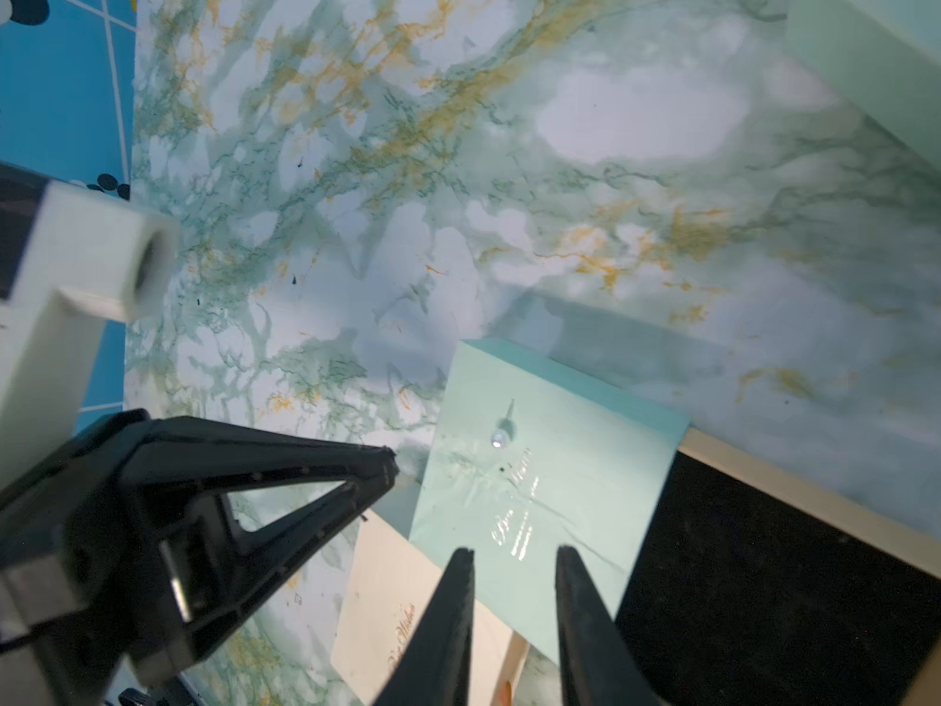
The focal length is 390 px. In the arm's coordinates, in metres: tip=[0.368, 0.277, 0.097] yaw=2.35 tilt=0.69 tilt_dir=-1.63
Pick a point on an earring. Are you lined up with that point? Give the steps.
Earring: pixel (500, 437)
Going straight down, the gripper lands at: (577, 502)
Error right in the image: about -0.031 m
Error up in the image: about 0.019 m
Image right, in the arm's axes = (cos(yaw), sin(yaw)) = (cos(2.35), sin(2.35)) = (-0.703, 0.711)
Image up, in the arm's axes = (-sin(yaw), cos(yaw)) = (-0.711, -0.703)
Move = error right * image right + error up * image up = -0.031 * (-0.703, 0.711) + 0.019 * (-0.711, -0.703) = (0.008, -0.035) m
Goal = tip + move = (0.368, 0.277) + (0.008, -0.035) = (0.376, 0.242) m
Distance to move = sqrt(0.008^2 + (-0.035)^2) = 0.036 m
Lined up (within 0.02 m)? 0.036 >= 0.02, so no
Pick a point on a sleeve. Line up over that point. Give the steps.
Sleeve: pixel (546, 489)
Going straight down, the gripper lands at: (577, 502)
Error right in the image: about -0.012 m
Error up in the image: about 0.002 m
Image right, in the arm's axes = (cos(yaw), sin(yaw)) = (cos(2.35), sin(2.35)) = (-0.703, 0.711)
Image up, in the arm's axes = (-sin(yaw), cos(yaw)) = (-0.711, -0.703)
Move = error right * image right + error up * image up = -0.012 * (-0.703, 0.711) + 0.002 * (-0.711, -0.703) = (0.007, -0.010) m
Goal = tip + move = (0.368, 0.277) + (0.007, -0.010) = (0.375, 0.267) m
Distance to move = sqrt(0.007^2 + (-0.010)^2) = 0.012 m
Lined up to begin with (within 0.02 m)? 0.012 < 0.02, so yes
